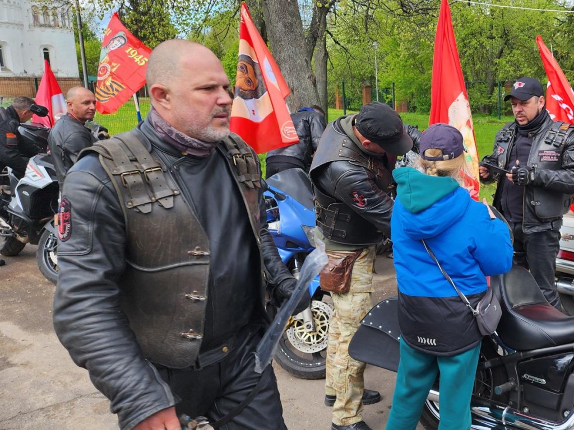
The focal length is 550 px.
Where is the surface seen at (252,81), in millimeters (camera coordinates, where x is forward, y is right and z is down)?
(5008, -314, -1216)

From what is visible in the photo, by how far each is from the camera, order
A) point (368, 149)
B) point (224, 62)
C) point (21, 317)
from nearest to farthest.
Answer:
1. point (368, 149)
2. point (21, 317)
3. point (224, 62)

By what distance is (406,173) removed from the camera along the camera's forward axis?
2.46m

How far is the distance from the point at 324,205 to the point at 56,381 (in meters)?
2.46

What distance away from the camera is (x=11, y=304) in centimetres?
573

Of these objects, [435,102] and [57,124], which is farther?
[57,124]

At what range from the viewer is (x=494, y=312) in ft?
8.48

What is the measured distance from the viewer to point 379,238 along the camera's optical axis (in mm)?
3336

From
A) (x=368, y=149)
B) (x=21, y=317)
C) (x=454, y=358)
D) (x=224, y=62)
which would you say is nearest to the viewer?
(x=454, y=358)

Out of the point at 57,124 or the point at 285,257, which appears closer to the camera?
the point at 285,257

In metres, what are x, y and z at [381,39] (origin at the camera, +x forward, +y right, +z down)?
(17.03, 2.92, -5.44)

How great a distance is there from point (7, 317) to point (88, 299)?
4326 millimetres

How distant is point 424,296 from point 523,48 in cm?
2721

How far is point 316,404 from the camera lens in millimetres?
3656

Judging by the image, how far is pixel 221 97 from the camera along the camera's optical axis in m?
1.94

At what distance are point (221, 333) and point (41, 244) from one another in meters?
5.04

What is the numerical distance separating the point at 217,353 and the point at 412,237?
102 centimetres

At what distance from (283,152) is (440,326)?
372cm

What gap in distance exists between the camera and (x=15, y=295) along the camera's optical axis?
5.99 m

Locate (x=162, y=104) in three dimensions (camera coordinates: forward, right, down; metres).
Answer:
(1.93, -0.43, -0.39)

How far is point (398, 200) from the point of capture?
2543 millimetres

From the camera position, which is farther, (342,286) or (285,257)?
(285,257)

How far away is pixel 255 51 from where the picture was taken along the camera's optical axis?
5.05 metres
